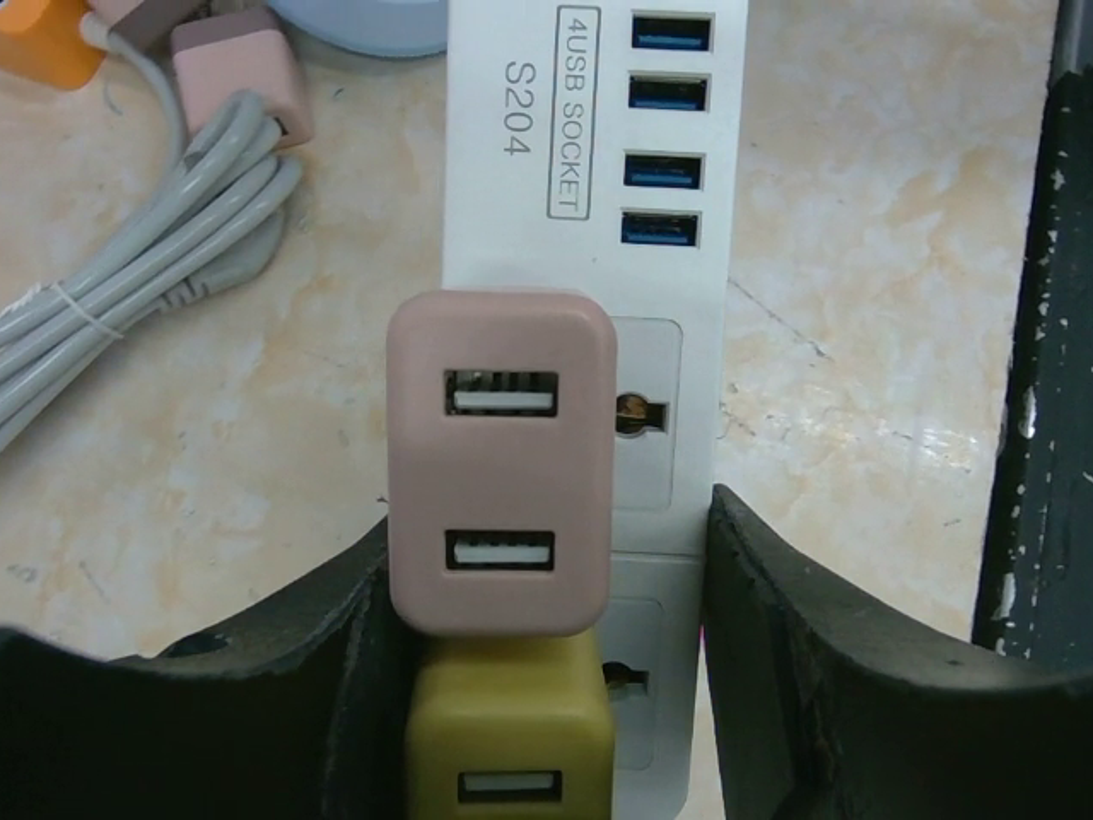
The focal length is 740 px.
Q: What translation vector, in cm, points from the camera to the plug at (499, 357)? Axes: x right, y down, z forward.
A: -0.8, -0.6, 8.1
